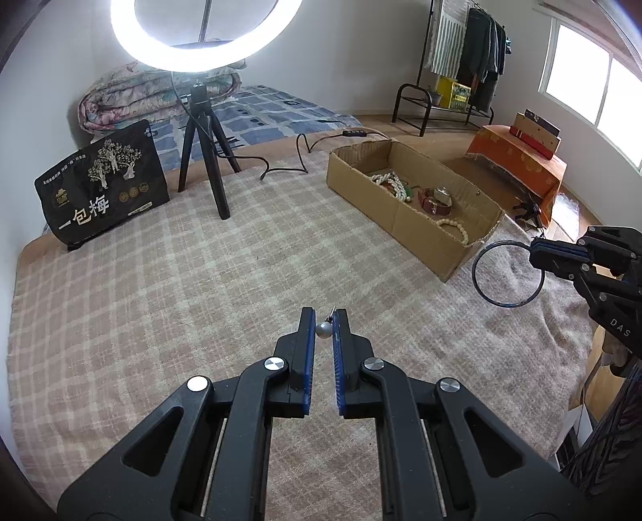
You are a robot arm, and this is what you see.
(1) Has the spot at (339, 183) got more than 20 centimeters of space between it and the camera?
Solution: Yes
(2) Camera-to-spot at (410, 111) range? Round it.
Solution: 204 centimeters
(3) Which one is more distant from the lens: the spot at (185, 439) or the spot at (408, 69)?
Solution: The spot at (408, 69)
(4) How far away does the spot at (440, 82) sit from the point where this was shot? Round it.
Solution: 160 centimeters
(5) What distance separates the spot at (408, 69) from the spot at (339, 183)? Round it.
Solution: 222 centimeters
